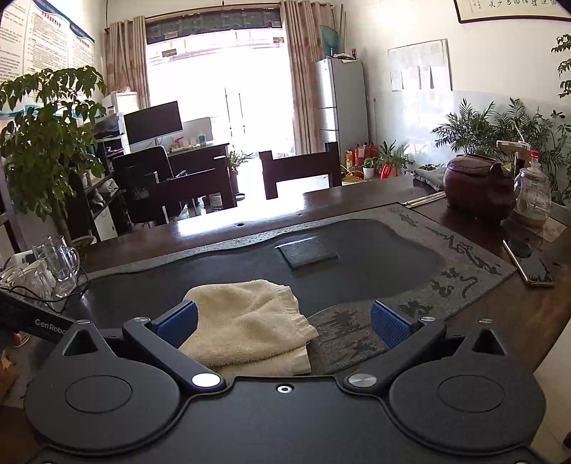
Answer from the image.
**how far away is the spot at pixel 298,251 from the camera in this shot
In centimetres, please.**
50.9 cm

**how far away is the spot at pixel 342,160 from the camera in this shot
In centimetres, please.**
357.6 cm

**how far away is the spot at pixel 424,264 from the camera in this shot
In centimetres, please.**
41.1 cm

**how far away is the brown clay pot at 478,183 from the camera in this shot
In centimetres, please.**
47.9 cm

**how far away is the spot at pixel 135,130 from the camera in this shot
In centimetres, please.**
227.5 cm

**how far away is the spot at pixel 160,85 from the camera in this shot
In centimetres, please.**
287.7 cm

